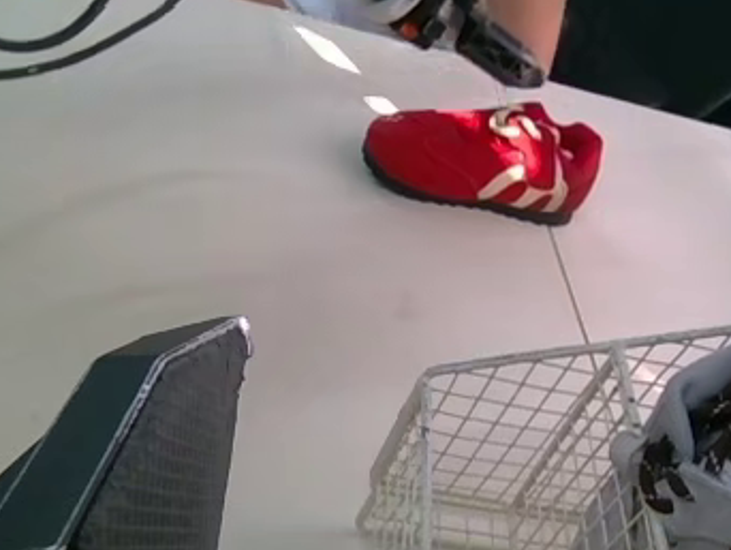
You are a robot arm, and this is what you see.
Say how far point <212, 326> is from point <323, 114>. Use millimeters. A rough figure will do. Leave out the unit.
516
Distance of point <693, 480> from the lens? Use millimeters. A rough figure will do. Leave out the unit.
229
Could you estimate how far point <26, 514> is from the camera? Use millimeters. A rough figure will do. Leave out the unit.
64
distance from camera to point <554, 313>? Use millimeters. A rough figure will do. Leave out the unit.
529
